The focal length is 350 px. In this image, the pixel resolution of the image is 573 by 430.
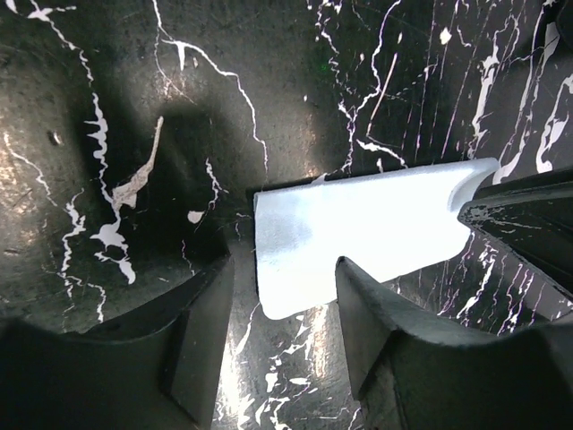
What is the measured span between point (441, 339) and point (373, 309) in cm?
2.6

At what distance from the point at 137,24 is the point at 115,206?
0.195 ft

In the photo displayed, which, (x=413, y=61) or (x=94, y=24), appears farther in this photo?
(x=413, y=61)

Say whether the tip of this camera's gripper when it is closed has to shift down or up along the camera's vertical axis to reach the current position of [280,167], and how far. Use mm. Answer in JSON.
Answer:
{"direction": "up", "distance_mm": 41}

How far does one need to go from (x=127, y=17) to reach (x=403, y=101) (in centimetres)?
11.7

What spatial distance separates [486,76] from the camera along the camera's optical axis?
178 millimetres

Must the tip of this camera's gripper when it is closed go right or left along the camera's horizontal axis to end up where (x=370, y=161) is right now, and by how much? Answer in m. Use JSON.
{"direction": "right", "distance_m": 0.041}

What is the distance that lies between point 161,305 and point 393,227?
0.133 metres

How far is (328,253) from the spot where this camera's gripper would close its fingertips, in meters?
0.034

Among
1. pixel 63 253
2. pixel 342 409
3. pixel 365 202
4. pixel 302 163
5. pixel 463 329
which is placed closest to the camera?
pixel 463 329

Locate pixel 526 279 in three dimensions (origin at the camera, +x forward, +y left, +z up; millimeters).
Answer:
(286, -198, -51)

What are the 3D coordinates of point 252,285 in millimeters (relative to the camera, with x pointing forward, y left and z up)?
(163, 16, -31)

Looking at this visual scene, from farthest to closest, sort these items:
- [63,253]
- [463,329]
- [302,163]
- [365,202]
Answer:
1. [365,202]
2. [302,163]
3. [63,253]
4. [463,329]

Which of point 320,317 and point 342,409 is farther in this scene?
point 342,409

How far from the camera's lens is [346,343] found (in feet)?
0.391

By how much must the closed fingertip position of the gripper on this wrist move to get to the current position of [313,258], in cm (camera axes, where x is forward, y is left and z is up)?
(2.2, -1.5, 0.0)

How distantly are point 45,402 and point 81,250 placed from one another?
0.317 feet

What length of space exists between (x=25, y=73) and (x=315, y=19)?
3.77 inches

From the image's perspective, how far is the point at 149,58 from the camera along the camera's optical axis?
110mm

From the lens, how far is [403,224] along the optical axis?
190mm

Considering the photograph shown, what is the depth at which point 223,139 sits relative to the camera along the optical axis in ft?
0.427

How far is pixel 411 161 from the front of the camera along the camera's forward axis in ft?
0.582

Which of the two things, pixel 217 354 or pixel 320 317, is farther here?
pixel 320 317

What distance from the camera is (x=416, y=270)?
214 mm

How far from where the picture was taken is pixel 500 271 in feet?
0.861

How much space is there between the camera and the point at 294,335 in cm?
18.7

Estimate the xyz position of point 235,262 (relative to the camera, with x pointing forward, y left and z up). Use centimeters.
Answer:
(15.3, 2.3, -1.9)
